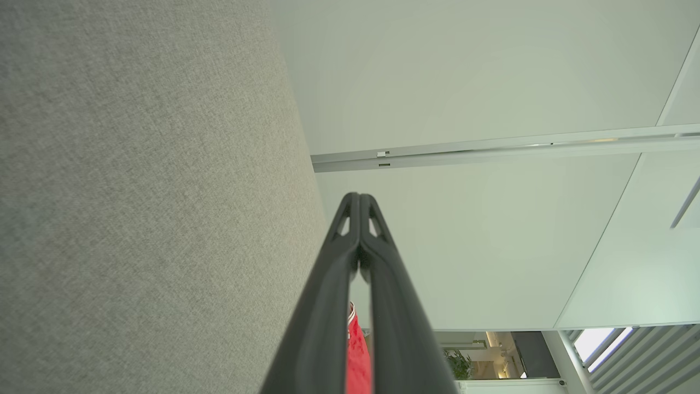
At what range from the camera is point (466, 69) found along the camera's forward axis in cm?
64.2

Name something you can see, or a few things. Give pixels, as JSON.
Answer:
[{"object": "red garment", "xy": [359, 355]}]

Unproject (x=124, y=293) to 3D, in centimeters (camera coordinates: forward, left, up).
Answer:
(13.1, 11.4, -5.4)

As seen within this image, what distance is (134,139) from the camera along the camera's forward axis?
0.138m

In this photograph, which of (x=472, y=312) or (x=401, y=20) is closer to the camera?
(x=401, y=20)

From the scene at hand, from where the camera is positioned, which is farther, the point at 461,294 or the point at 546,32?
the point at 461,294

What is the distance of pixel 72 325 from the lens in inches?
4.26

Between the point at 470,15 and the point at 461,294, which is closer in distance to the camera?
the point at 470,15

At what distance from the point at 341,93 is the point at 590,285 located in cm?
122.6

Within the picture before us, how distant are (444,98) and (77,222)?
0.721m

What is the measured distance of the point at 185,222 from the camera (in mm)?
169

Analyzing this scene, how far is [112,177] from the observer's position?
0.416 feet

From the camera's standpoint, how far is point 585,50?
59.9cm

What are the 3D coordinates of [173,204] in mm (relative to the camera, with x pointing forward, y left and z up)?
(161, 107, -11)

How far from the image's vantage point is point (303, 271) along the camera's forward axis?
350mm

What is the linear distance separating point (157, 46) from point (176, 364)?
0.193 metres

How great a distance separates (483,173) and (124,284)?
33.75 inches

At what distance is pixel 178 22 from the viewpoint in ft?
0.553
